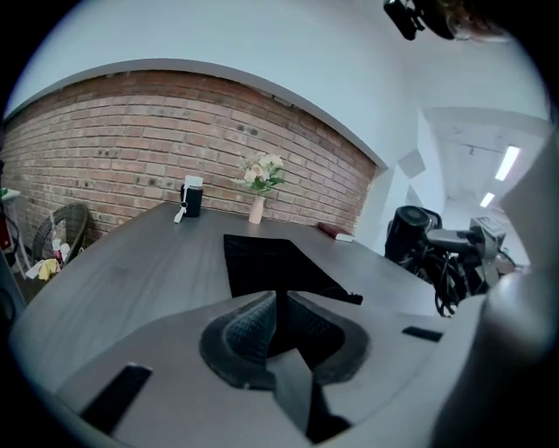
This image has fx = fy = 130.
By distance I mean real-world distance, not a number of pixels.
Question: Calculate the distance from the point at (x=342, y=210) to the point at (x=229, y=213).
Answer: 85.8cm

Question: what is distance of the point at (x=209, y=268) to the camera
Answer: 24.9cm

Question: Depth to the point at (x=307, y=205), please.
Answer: 87.5cm

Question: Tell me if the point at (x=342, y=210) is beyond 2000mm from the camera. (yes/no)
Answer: No

